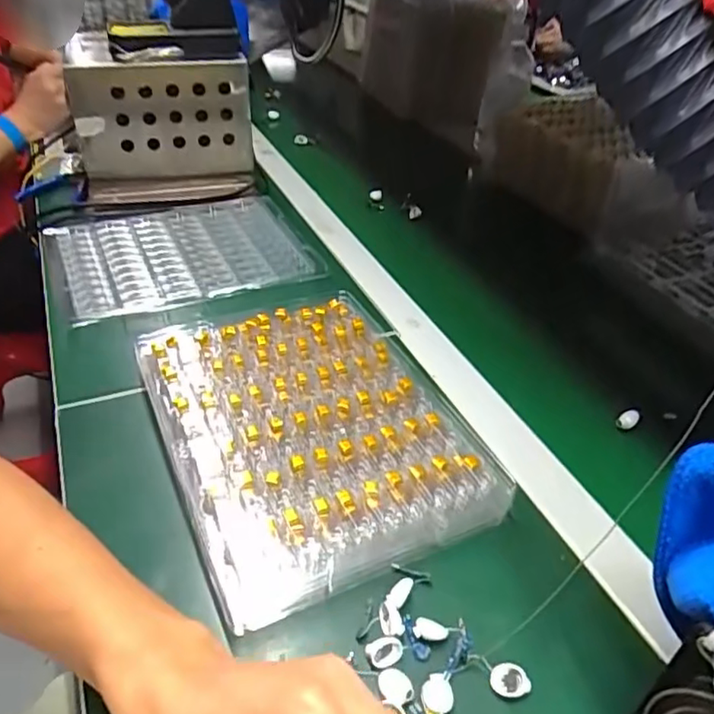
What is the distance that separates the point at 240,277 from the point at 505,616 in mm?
426

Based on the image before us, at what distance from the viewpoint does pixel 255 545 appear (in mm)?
362

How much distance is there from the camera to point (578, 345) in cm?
83.4

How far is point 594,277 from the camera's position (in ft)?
2.626

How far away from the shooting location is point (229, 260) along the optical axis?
2.174 ft

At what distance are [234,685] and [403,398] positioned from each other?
0.261 m

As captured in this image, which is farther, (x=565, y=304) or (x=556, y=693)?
(x=565, y=304)

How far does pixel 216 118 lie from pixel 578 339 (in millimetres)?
547

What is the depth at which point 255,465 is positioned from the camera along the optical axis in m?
0.406

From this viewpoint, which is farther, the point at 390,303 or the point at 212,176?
the point at 212,176

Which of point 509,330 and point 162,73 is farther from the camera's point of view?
point 509,330

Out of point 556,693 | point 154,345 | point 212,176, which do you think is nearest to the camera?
point 556,693

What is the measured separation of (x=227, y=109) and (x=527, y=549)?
0.608 m

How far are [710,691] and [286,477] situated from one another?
0.249 meters

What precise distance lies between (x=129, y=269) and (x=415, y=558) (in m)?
0.424

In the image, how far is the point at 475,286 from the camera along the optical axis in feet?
2.790

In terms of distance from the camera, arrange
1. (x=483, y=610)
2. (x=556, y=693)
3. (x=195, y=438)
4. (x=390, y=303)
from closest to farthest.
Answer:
1. (x=556, y=693)
2. (x=483, y=610)
3. (x=195, y=438)
4. (x=390, y=303)

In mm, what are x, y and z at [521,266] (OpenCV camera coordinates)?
(220, -121, 823)

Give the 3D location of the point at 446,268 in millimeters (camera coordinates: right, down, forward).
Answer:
(124, -123, 846)

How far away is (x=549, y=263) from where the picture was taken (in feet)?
2.664

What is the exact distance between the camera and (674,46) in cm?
32.4

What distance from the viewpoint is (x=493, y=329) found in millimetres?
870

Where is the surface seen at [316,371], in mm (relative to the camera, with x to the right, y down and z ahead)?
(-33, 11, 492)
